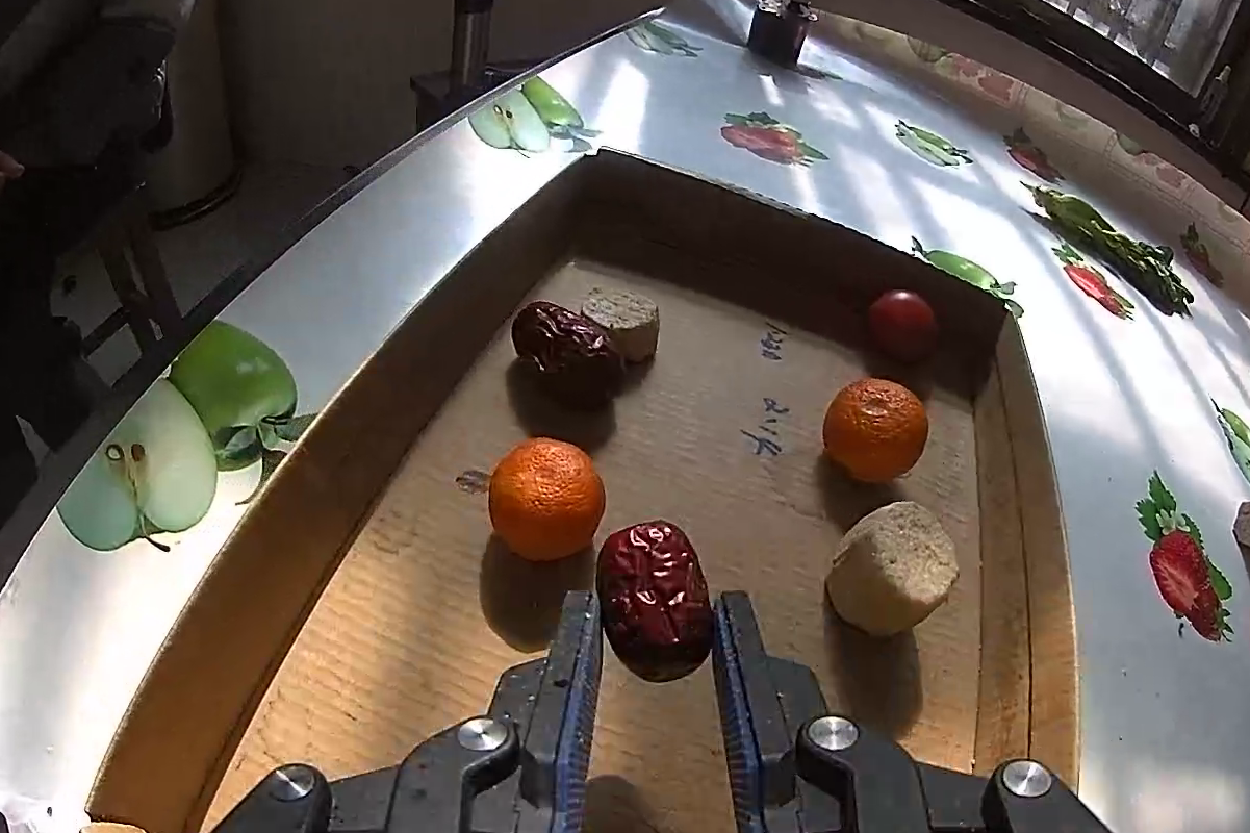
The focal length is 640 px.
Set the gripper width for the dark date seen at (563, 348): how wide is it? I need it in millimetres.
about 25 mm
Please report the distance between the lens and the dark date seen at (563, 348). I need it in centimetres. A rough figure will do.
about 19 cm
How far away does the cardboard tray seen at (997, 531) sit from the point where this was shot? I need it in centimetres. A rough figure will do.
about 20 cm
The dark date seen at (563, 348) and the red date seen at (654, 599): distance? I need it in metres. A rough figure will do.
about 0.10 m
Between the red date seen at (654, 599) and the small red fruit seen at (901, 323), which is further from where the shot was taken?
the small red fruit
